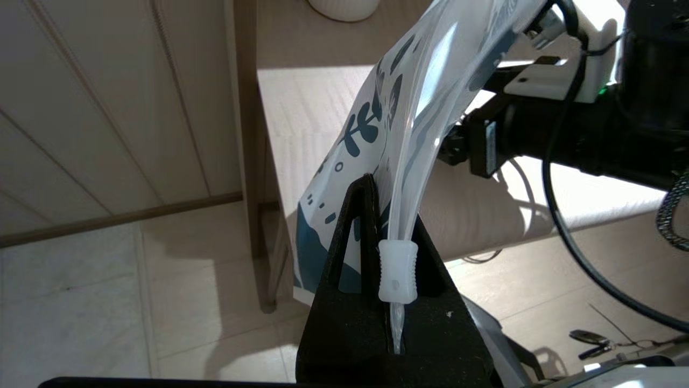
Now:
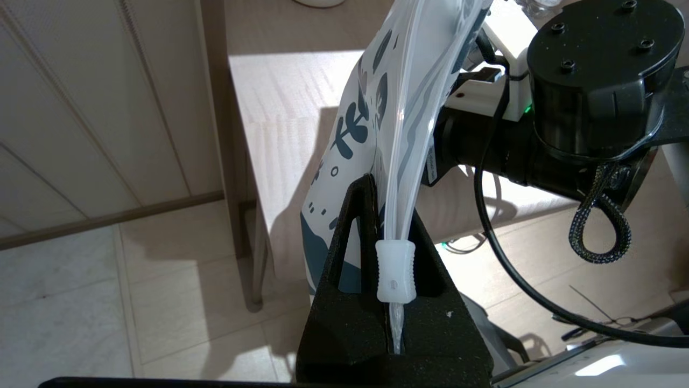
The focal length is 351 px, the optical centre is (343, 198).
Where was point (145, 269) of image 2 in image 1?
[163, 266]
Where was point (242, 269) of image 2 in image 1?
[257, 270]
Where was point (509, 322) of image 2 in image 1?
[523, 335]
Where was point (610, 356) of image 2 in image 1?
[630, 381]
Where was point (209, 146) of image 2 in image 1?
[230, 149]
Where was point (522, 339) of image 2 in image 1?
[536, 353]
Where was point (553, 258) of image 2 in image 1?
[571, 272]
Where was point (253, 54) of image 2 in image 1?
[280, 68]
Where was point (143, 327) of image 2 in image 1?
[160, 323]
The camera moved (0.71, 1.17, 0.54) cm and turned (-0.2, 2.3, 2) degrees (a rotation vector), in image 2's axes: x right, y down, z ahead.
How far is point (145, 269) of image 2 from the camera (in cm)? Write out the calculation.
Same point in image 1: (163, 266)
Lens distortion: small
Corrected for the turn = (163, 266) rotated by (0.2, -2.3, -2) degrees = (148, 273)
Shift in y = 273 − 269 = 4 px, too small to triangulate
Depth by eye ≈ 95.8 cm
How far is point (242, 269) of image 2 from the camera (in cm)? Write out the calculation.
Same point in image 1: (257, 270)
Lens distortion: small
Corrected for the turn = (257, 270) rotated by (0.2, -2.3, -2) degrees = (245, 273)
Shift in y = 273 − 269 = 4 px, too small to triangulate
Depth by eye ≈ 100.7 cm
